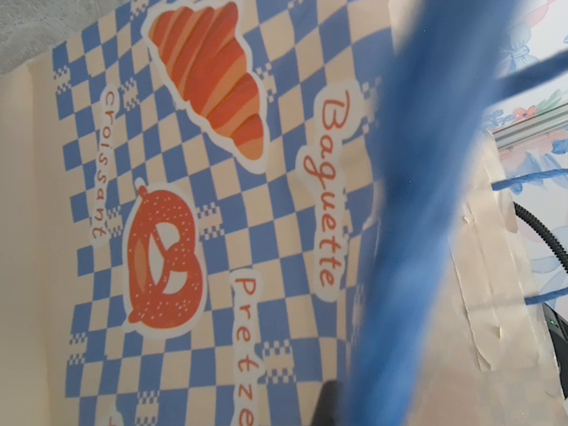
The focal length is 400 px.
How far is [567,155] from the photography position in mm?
774

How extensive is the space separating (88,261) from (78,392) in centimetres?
5.0

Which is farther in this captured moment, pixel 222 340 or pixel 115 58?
pixel 115 58

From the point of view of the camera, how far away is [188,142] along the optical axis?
0.156 m

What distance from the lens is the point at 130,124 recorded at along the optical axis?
6.92 inches

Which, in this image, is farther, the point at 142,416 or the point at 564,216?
the point at 564,216

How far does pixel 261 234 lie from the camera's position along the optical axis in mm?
138

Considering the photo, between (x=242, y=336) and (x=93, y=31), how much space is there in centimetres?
14.3

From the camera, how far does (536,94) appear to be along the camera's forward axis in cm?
74.2

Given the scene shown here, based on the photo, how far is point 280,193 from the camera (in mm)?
132

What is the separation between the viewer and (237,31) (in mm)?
137

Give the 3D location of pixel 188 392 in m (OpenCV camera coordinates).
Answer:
(-0.031, 0.057, 0.153)

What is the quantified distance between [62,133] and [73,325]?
0.267ft

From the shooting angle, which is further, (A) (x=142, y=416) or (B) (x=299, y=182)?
(A) (x=142, y=416)

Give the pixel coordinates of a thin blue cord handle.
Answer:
(415, 178)

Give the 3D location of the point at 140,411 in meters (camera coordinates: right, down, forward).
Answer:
(-0.050, 0.067, 0.166)

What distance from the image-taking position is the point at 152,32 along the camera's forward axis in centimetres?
16.6
